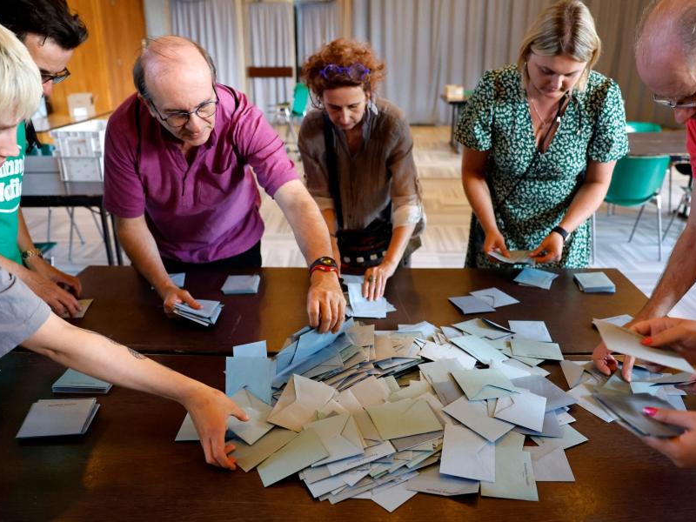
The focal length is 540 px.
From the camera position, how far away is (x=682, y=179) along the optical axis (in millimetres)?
6418

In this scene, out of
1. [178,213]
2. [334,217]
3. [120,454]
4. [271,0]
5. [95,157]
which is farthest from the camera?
[271,0]

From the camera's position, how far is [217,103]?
63.4 inches

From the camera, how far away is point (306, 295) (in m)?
1.69

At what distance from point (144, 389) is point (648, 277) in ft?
12.0

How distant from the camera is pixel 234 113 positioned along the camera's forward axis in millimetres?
1668

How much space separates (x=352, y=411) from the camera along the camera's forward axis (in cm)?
113

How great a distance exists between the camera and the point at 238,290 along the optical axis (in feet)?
5.56

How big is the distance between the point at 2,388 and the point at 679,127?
9110mm

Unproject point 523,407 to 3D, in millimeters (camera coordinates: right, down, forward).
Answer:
(364, 304, 1105)

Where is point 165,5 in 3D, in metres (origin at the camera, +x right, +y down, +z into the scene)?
(-3.13, -4.39, 9.42)

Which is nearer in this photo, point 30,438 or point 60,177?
point 30,438

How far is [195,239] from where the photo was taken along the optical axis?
1.86m

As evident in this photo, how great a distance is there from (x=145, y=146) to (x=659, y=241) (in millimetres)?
3870

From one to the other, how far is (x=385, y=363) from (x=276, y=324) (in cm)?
39

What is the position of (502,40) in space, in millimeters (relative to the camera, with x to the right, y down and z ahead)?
(2616, -3732, 9030)

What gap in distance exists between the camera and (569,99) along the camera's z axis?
1.78 metres

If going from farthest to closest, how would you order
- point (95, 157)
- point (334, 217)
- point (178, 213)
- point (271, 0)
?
point (271, 0) → point (95, 157) → point (334, 217) → point (178, 213)

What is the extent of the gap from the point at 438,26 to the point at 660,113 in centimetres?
385

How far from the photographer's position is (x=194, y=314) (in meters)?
1.49

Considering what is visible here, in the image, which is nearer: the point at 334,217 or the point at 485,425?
the point at 485,425

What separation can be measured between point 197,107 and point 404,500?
3.58 ft

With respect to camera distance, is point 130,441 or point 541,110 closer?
point 130,441
